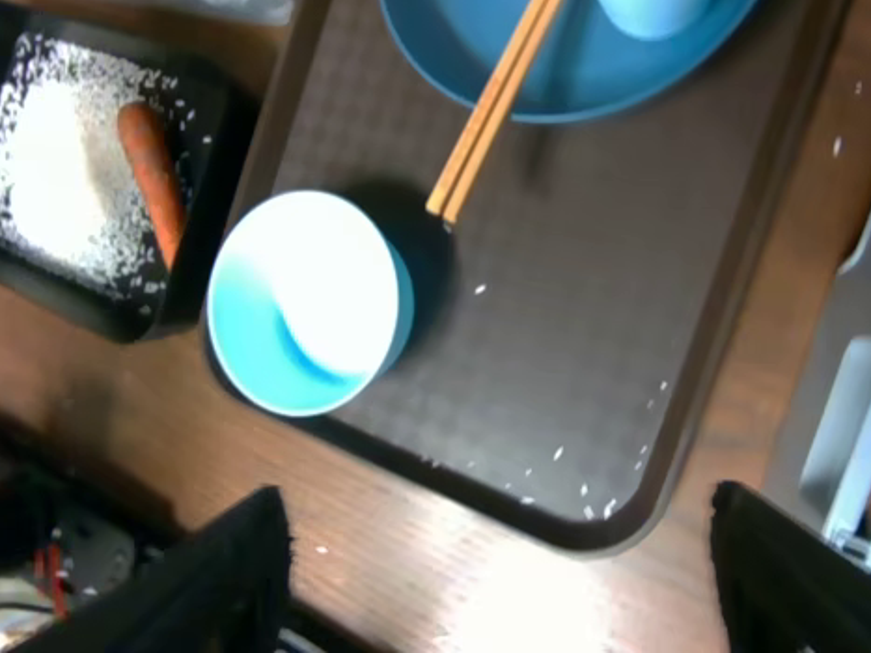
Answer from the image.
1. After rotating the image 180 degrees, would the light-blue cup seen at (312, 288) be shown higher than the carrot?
yes
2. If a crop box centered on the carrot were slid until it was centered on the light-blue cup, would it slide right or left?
right
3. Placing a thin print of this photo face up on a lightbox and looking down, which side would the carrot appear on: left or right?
left
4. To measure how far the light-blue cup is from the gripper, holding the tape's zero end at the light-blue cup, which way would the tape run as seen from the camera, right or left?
right
